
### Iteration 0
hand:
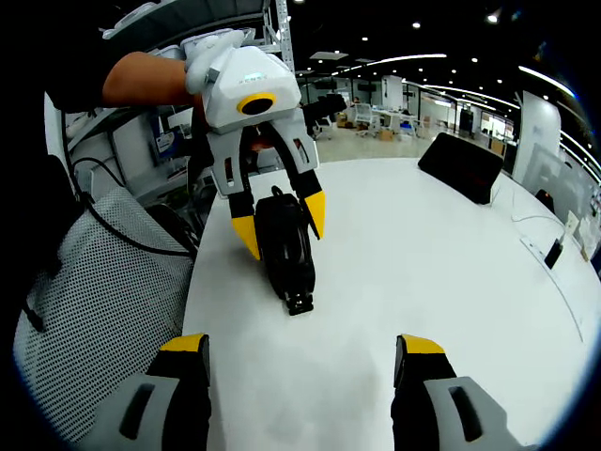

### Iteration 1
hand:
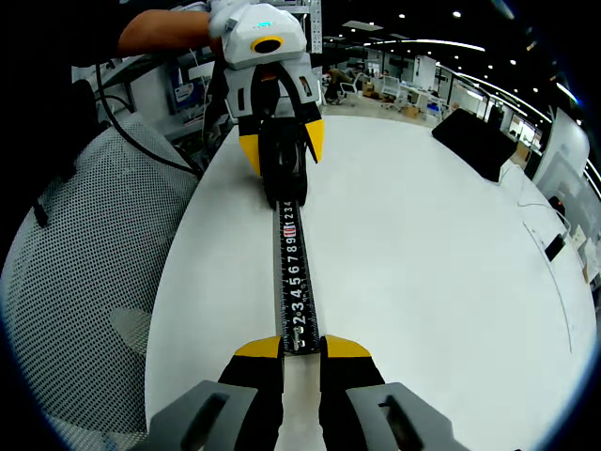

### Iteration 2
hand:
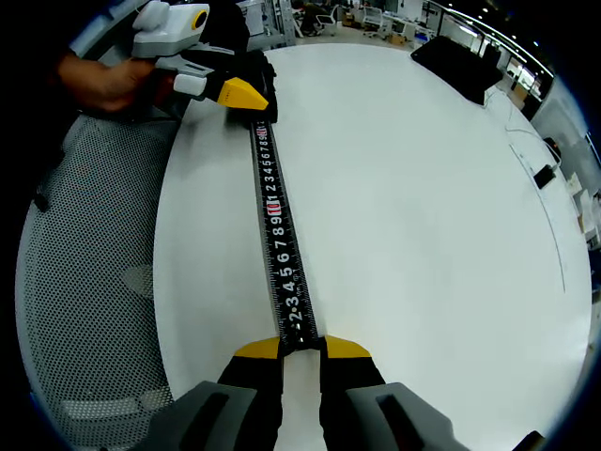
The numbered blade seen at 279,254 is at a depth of 12.7 cm.
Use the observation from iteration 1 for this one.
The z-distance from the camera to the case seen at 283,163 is 18.4 cm.
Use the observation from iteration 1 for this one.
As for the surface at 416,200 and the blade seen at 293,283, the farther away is the surface at 416,200.
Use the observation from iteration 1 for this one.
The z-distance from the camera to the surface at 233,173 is 27.1 cm.
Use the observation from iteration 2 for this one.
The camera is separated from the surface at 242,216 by 16.2 cm.
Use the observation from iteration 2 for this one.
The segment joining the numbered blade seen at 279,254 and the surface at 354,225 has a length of 6.4 cm.
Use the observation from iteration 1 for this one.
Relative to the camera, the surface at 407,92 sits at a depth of 272.6 cm.
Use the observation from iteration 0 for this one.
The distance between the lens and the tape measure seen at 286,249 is 16.8 cm.
